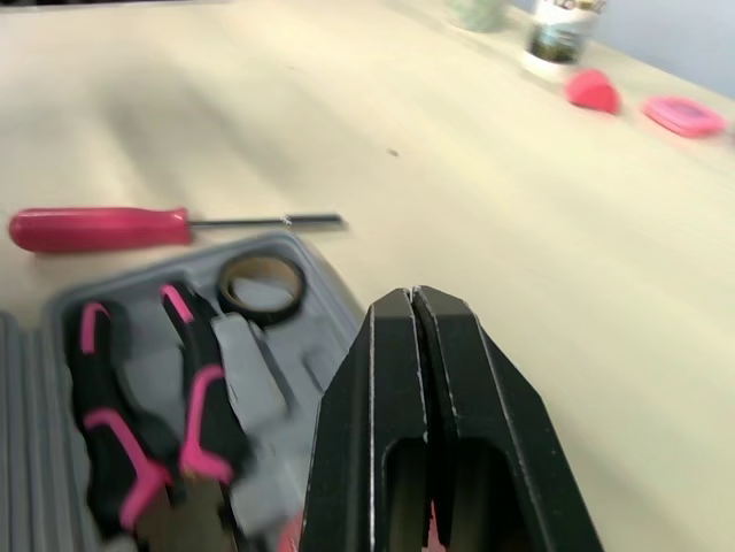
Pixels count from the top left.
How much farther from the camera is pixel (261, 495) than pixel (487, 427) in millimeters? 104 mm
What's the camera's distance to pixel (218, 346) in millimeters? 196 mm
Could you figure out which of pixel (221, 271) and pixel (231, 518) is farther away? pixel (221, 271)
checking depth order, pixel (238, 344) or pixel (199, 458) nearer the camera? pixel (199, 458)
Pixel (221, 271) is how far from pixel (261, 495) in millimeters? 106 mm
